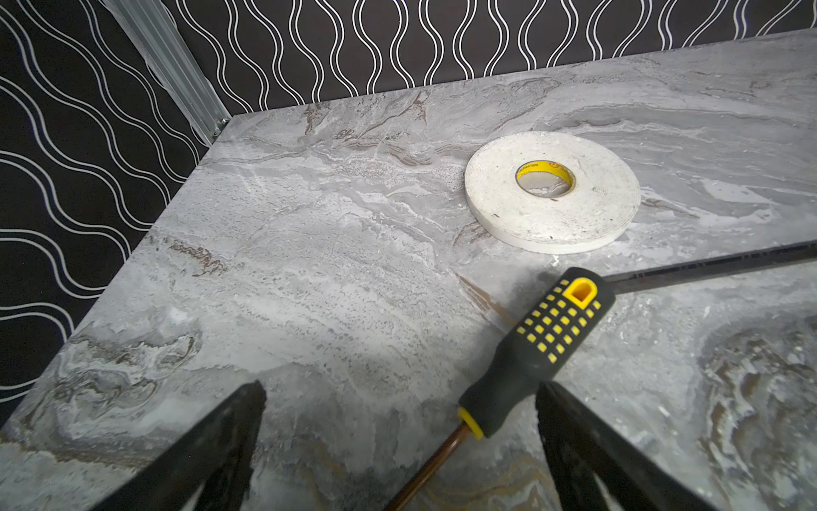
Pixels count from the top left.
Q: To tow the black-and-yellow screwdriver located at x=543, y=345 toward the nearer side edge of the picture, do you pull it left?
A: No
Q: Turn the image a quarter turn counterclockwise. Which of the black-and-yellow screwdriver located at x=543, y=345 or the white tape roll located at x=553, y=190 would then be further right?
A: The black-and-yellow screwdriver
